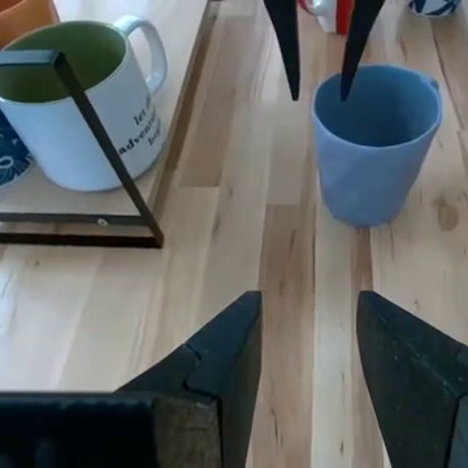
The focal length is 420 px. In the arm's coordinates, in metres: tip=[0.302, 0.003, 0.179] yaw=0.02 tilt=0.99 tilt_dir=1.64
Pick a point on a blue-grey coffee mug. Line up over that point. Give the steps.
Blue-grey coffee mug: at (376, 128)
Going straight down, the gripper lands at: (320, 447)
Gap right in the picture ~ 0.057 m
Gap up in the picture ~ 0.215 m
Picture right, in the arm's axes = (cos(yaw), sin(yaw)) = (cos(0.02), sin(0.02)) = (1.000, 0.020)
Picture up, in the arm's axes = (-sin(yaw), cos(yaw)) = (-0.020, 1.000)
Move = gap right * picture right + gap up * picture up = 0.057 * (1.000, 0.020) + 0.215 * (-0.020, 1.000) = (0.053, 0.216) m
Target = tip + move = (0.302, 0.003) + (0.053, 0.216) = (0.355, 0.219) m
Distance to move = sqrt(0.053**2 + 0.216**2) = 0.222 m
Lined up before moving (within 0.02 m)? 0.222 >= 0.02, so no
